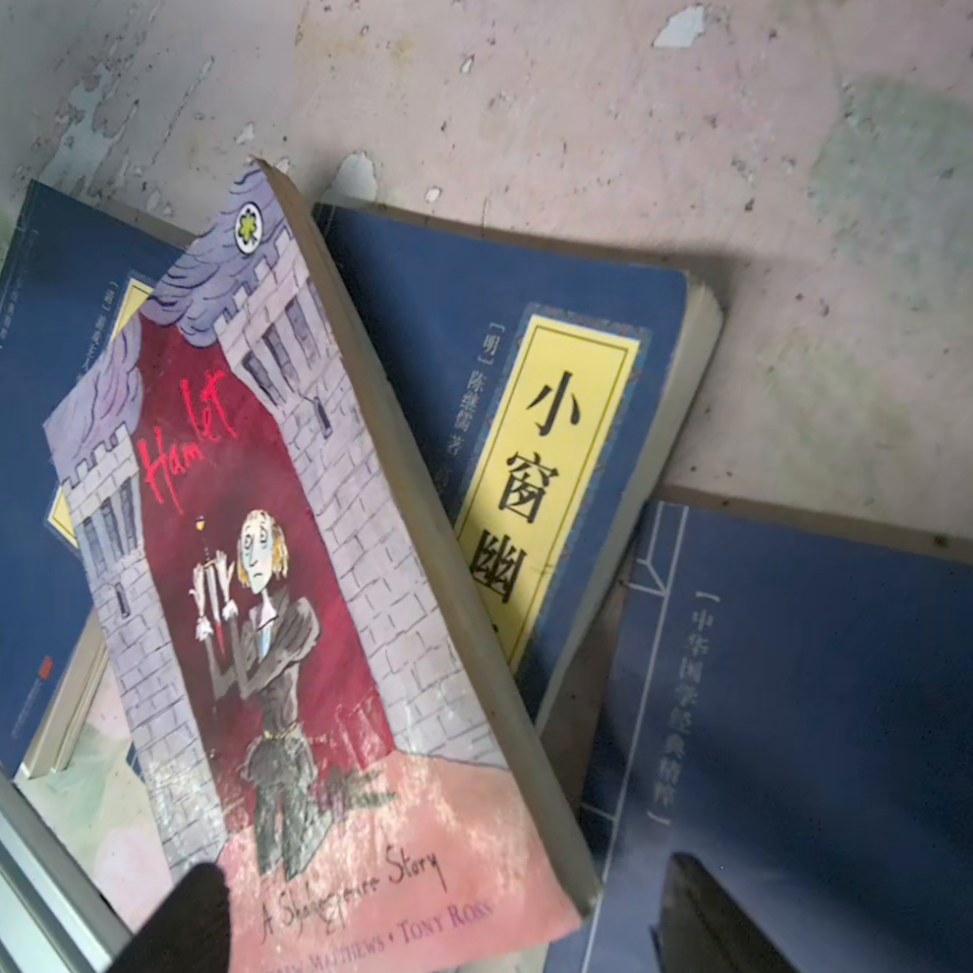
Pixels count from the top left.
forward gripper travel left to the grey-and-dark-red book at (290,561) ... 0.092 meters.
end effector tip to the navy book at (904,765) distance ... 0.096 meters.
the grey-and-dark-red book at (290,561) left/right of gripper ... Left.
